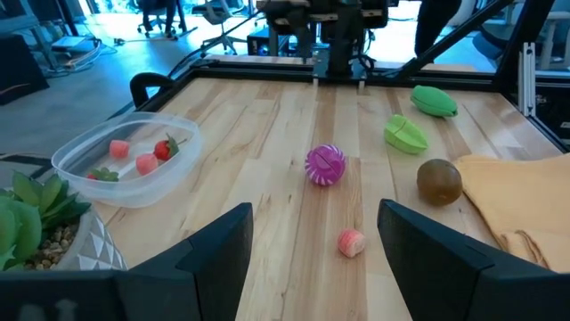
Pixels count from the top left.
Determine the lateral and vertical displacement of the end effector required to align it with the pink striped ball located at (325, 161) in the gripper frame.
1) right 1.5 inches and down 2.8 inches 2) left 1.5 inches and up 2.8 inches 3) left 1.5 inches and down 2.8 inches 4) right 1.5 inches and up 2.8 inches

1

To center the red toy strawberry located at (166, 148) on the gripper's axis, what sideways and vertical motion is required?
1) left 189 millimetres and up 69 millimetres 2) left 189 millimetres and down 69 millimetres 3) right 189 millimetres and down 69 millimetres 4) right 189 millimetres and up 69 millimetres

2

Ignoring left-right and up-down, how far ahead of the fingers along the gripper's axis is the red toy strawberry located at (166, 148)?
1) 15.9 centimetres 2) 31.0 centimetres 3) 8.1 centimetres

2

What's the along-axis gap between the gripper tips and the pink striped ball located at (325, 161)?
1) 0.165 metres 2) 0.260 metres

2

